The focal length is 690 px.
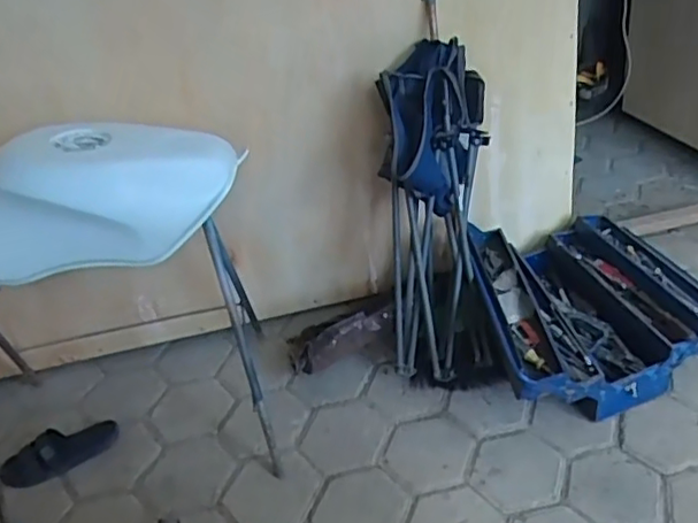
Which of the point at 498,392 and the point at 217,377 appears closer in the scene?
the point at 498,392

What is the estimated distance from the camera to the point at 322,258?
6.376ft

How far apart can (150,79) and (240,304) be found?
1.899 ft

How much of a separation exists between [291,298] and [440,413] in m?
0.59

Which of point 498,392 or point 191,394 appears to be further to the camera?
point 191,394

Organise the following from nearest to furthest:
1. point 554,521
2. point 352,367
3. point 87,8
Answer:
point 554,521
point 87,8
point 352,367

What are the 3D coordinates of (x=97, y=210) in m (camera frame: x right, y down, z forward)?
(-0.467, -0.096, 1.361)

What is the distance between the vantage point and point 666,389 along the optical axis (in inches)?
60.02

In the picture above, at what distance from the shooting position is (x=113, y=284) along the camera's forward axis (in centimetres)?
189.2

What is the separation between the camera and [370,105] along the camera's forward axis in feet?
5.39

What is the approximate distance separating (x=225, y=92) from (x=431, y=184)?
0.55 meters

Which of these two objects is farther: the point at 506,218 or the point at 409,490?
the point at 506,218

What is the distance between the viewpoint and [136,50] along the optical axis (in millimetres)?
1652

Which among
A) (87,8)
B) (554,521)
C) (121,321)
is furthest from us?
(121,321)

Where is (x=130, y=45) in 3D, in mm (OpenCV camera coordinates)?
(-497, -497, 1645)

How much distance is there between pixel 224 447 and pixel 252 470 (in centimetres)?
11.5

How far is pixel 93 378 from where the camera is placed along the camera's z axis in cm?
195.4

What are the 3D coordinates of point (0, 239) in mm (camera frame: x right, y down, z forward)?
(-654, -43, 1401)

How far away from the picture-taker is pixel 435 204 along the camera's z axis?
159.8 cm

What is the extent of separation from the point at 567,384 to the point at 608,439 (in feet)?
0.61

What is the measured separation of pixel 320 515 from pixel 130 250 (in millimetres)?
652

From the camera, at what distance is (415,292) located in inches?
67.28

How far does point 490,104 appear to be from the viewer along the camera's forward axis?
1.73m
